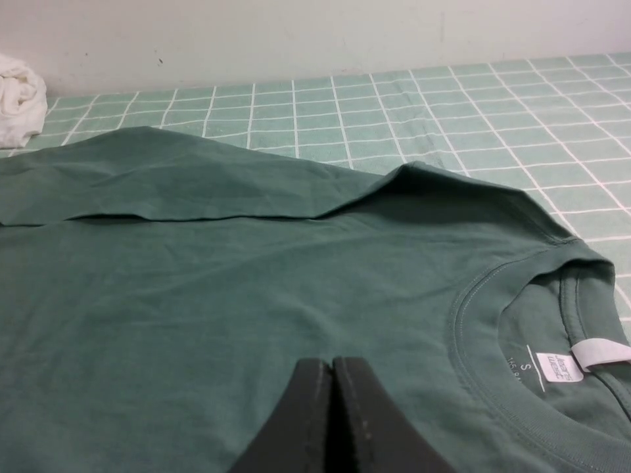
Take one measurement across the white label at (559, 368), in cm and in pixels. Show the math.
Physical size: about 2.0 cm
Edge pixels: (540, 367), (579, 369)
Size in the image = sqrt((579 - 540)^2 + (369 - 367)^2) = 39 px
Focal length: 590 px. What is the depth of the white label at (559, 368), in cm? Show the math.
Depth = focal length * physical size / size in the image = 590 * 2.0 / 39 = 30.3 cm
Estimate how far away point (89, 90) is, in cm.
75.9
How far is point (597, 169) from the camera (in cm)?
50.3
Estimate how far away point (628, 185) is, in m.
0.476
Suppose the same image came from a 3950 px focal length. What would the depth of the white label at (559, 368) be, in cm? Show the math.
Depth = focal length * physical size / size in the image = 3950 * 2.0 / 39 = 202.6 cm
